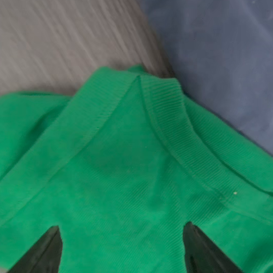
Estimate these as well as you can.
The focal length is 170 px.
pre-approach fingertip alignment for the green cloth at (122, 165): right by 0.004 meters, then up by 0.016 meters
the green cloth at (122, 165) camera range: 0.129 meters
